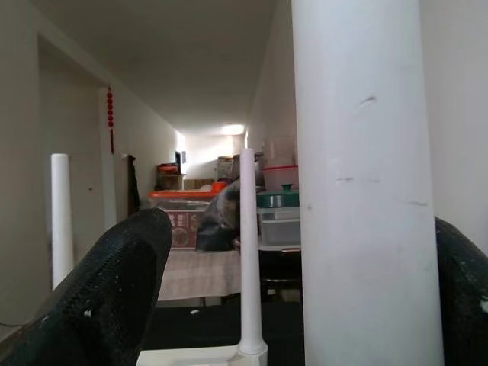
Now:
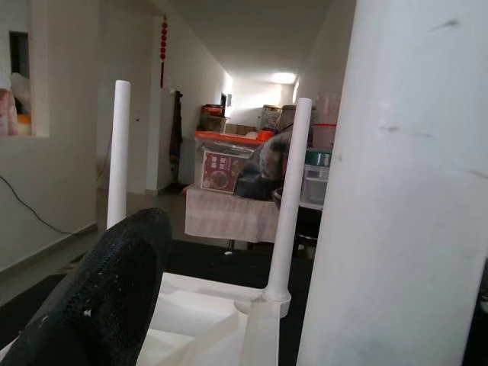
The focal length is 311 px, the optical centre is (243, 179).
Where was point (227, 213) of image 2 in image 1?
[192, 271]
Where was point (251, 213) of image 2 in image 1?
[216, 265]
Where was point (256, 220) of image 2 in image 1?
[223, 272]
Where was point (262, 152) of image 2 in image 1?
[218, 203]
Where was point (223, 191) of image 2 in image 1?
[185, 247]
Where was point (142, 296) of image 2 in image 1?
on the gripper
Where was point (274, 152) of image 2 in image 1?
[230, 201]
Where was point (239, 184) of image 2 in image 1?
[199, 238]
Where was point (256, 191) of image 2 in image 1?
[218, 243]
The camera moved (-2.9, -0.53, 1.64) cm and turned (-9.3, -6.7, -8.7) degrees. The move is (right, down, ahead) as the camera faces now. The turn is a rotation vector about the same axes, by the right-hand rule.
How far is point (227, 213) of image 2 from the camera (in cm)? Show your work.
Same point in image 1: (192, 271)
Lens distortion: small
Corrected for the turn = (192, 271) rotated by (9.3, 6.7, 8.7) degrees = (221, 212)
Disparity in x = 221 - 227 = -6 px, too small to triangulate
Depth by eye ~ 145.9 cm
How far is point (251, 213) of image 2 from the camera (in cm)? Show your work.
Same point in image 1: (216, 265)
Lens distortion: small
Corrected for the turn = (216, 265) rotated by (9.3, 6.7, 8.7) degrees = (244, 210)
Disparity in x = 244 - 251 = -7 px, too small to triangulate
Depth by eye ~ 144.3 cm
